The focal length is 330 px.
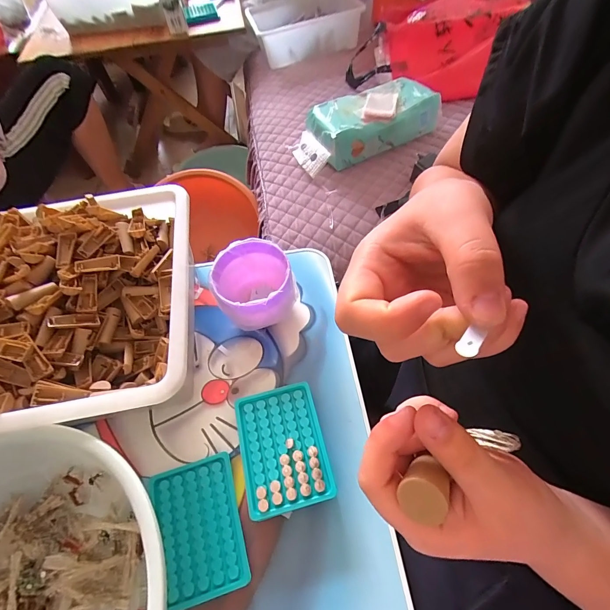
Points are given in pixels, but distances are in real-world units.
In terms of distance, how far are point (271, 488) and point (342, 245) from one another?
17.91 inches

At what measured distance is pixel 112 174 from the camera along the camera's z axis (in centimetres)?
131.8

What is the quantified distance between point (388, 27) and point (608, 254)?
1.16 m

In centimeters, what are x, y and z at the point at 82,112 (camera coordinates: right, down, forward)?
(-69.7, -60.1, 103.4)

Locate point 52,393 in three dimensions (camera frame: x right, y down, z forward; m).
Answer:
(-0.264, 0.092, 0.346)

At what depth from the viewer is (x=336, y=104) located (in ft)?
2.54

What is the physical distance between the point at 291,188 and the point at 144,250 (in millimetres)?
428

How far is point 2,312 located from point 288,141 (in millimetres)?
722

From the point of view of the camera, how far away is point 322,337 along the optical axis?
0.48m

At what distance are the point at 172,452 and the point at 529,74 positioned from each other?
1.662 ft

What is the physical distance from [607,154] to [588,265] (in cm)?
6.4

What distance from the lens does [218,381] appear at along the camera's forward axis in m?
0.46

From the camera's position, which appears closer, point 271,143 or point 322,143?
point 322,143

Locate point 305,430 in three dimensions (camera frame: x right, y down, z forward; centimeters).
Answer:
(0.1, 14.8, 39.1)

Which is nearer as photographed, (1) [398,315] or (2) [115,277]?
(1) [398,315]

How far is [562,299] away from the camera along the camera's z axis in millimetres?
204

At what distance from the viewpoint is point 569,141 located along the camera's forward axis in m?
0.21

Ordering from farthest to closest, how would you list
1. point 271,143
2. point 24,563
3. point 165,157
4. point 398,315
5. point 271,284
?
point 165,157, point 271,143, point 271,284, point 24,563, point 398,315

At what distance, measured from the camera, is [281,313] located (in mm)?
459

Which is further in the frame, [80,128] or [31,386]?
[80,128]

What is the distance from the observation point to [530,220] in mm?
226

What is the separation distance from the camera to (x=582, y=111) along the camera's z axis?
20.1cm

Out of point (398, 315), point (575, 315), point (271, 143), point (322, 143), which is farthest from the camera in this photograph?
point (271, 143)
